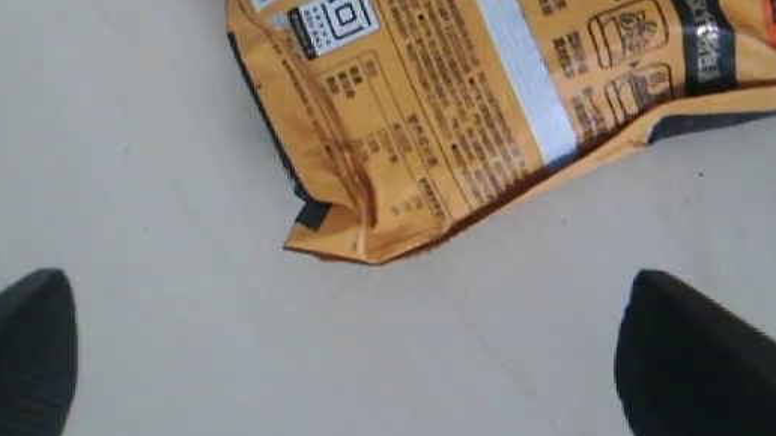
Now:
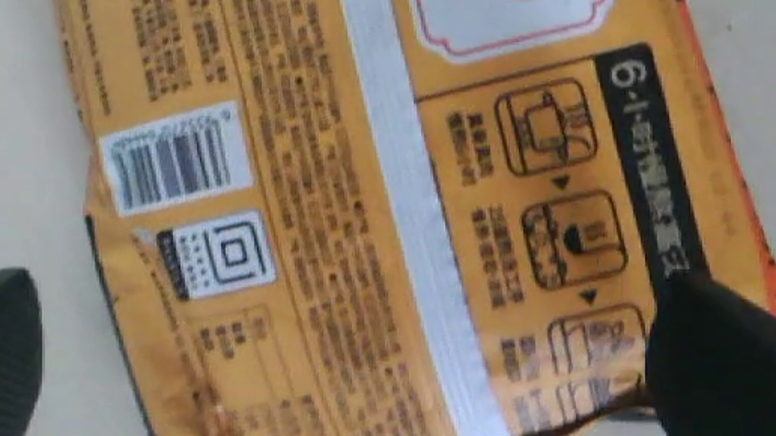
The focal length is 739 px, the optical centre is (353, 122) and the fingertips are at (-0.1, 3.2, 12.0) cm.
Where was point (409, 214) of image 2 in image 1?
out of view
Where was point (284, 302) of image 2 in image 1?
[387, 44]
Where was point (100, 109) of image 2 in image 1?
out of view
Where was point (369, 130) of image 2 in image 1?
out of view
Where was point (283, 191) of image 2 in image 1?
out of view
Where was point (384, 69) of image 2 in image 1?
out of view
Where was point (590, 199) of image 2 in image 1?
out of view
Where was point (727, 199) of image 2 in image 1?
out of view
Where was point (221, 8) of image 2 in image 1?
out of view
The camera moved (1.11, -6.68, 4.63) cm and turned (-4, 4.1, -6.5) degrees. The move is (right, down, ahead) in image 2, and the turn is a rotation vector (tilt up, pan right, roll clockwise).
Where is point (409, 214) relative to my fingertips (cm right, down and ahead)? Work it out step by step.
Same point in image 1: out of view, so can't triangulate
Depth ≈ 13.4 cm
Right of the camera = (x - centre x) · depth / focal length = (409 - 353) · 13.4 / 739 = 1.0 cm
Down from the camera = (y - centre y) · depth / focal length = (214 - 122) · 13.4 / 739 = 1.7 cm
From the fingertips = (right, down, depth) - fingertips = (1.0, 1.7, 13.4) - (-0.1, 3.2, 12.0) = (1.1, -1.5, 1.4) cm
Between the fingers? no
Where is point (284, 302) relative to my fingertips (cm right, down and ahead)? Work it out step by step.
Same point in image 1: (387, 44)
Lens distortion: small
Without the rotation = (387, 44) rotated by (4, -4.1, 6.5) degrees = (346, -7)
Shift in y = -7 - 302 = -309 px
Pixels from centre = -7 - 122 = -129 px
Depth = (focal length · move down - pixels from centre · move ahead) / shift = (739 · (-6.68) - (-129) · 4.63) / (-309) = (-4936.52 - (-597.27)) / (-309) = -4339.25 / (-309) = 14.0 cm
Right of the camera = (x - centre x) · depth / focal length = (284 - 353) · 14.0 / 739 = -1.3 cm
Down from the camera = (y - centre y) · depth / focal length = (302 - 122) · 14.0 / 739 = 3.4 cm
From the fingertips = (right, down, depth) - fingertips = (-1.3, 3.4, 14.0) - (-0.1, 3.2, 12.0) = (-1.2, 0.2, 2.0) cm
Between the fingers? no
